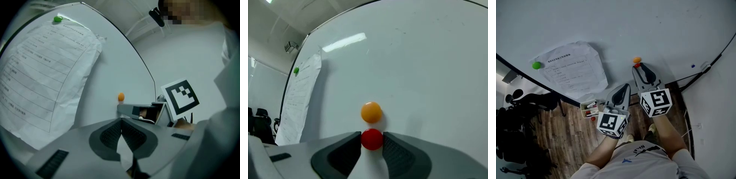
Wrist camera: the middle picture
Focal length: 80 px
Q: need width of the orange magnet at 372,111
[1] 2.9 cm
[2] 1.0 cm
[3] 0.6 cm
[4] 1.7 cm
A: [1] 2.9 cm
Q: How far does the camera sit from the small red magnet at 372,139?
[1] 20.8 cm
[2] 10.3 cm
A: [2] 10.3 cm
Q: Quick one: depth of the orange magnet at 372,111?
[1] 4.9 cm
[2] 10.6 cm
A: [2] 10.6 cm
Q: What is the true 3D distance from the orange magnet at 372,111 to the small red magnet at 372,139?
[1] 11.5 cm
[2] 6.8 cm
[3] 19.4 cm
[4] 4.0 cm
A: [4] 4.0 cm
